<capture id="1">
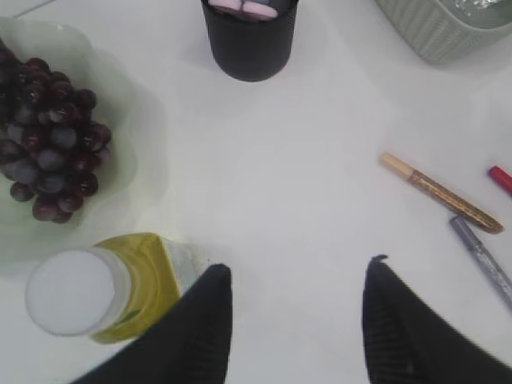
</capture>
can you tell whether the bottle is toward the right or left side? Left
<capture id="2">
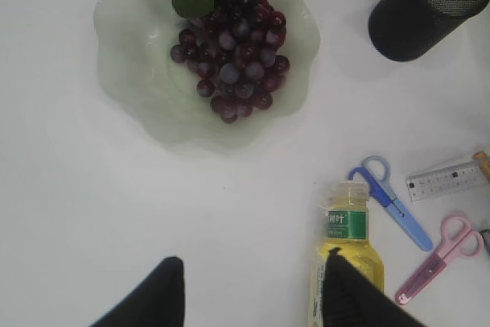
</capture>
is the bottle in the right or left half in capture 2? Right
